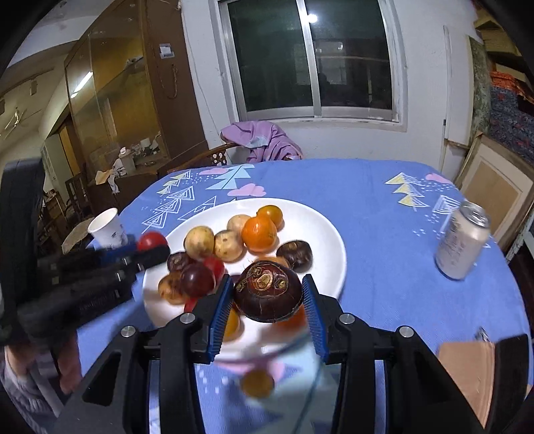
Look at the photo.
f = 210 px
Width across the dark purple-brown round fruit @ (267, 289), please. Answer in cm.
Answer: Around 4.1 centimeters, I'd say.
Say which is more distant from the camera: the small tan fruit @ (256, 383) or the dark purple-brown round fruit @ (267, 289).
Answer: I'd go with the small tan fruit.
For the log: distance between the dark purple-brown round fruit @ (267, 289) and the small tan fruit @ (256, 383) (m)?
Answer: I'd say 0.100 meters.
